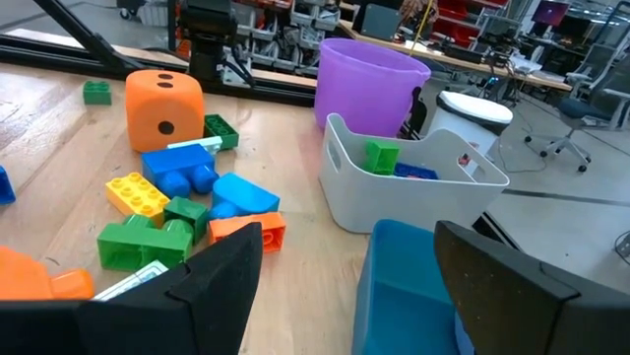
**To be at the green brick near column 218, row 127, must the yellow brick near column 134, row 195 go farther from the camera or closer to it?**
farther

**Relative to the green brick near column 218, row 127, is the yellow brick near column 134, row 195 up or down in the image?**
down

**Quick check: is the hand left or right of the yellow brick near column 134, row 195 in the frame?**
right

**fingertips to the left of the green brick near column 218, row 127? Reply YES or NO.**
NO

